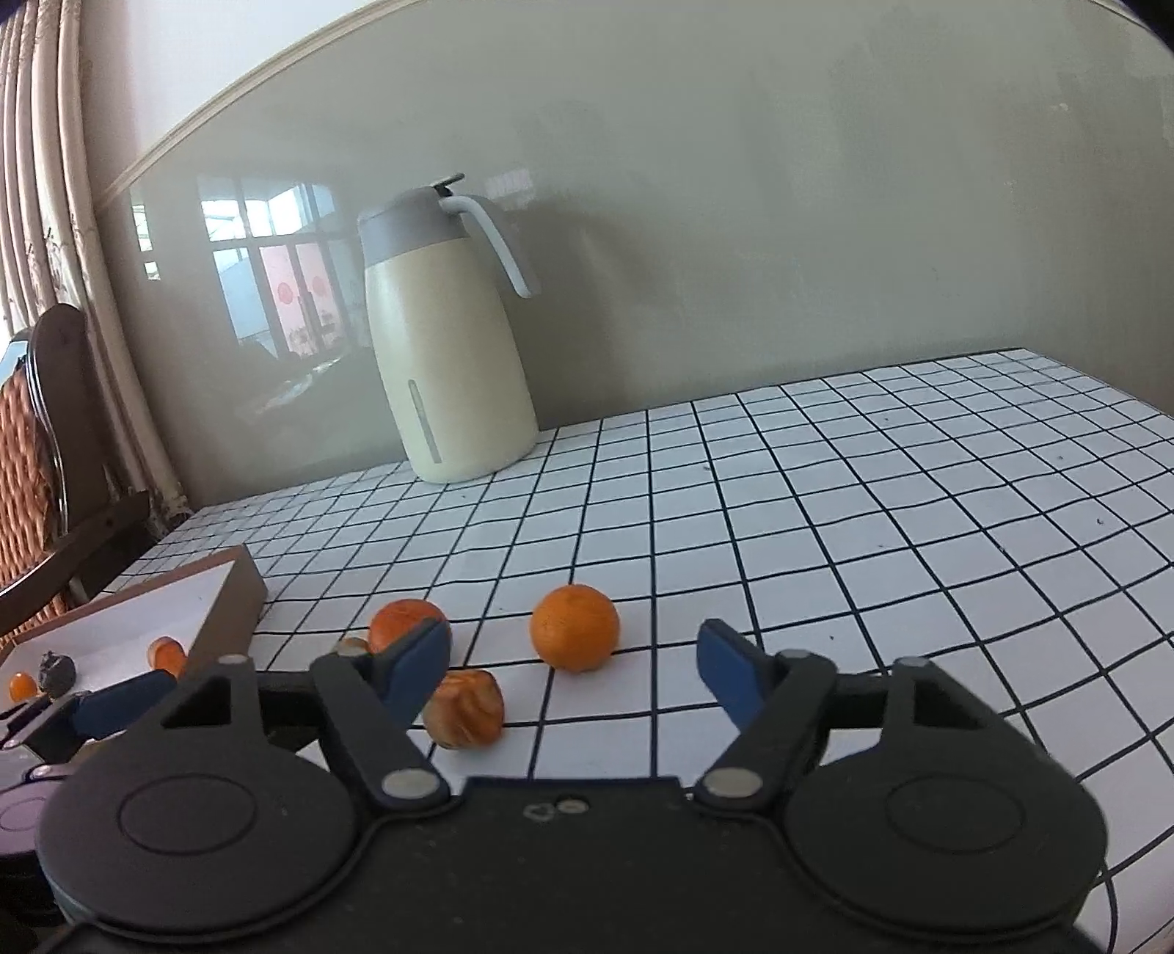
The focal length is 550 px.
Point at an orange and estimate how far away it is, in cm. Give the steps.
Position in the image: (577, 621)
Endpoints: (531, 639), (618, 617)
Apparent size = sqrt((618 - 531)^2 + (639 - 617)^2) = 90 px
True size: about 3.9 cm
Depth = focal length * true size / apparent size = 550 * 3.9 / 90 = 23.8 cm
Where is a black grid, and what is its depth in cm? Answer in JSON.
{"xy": [976, 511], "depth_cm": 25.5}
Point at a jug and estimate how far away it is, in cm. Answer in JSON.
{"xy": [446, 352], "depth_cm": 45.6}
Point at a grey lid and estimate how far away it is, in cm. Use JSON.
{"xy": [409, 223], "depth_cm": 41.9}
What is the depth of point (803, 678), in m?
0.082
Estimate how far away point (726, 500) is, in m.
0.351
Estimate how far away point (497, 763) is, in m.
0.199
